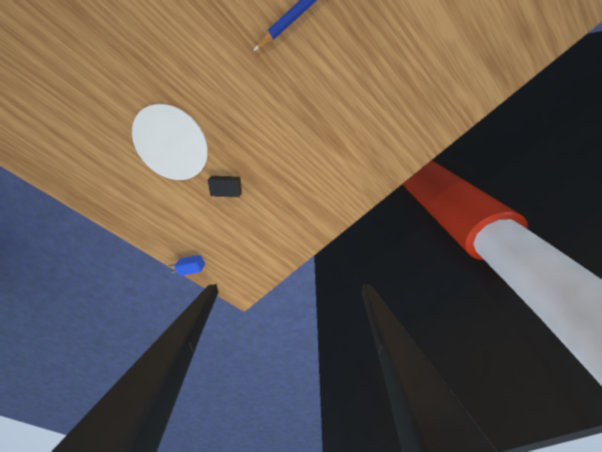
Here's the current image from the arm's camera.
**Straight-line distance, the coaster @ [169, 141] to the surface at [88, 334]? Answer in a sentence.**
The coaster @ [169, 141] and the surface at [88, 334] sit about 242.2 cm from each other.

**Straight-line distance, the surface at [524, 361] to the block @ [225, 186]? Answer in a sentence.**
The surface at [524, 361] and the block @ [225, 186] sit about 46.5 cm from each other.

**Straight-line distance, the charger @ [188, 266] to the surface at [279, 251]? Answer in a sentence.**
The charger @ [188, 266] and the surface at [279, 251] sit about 15.7 cm from each other.

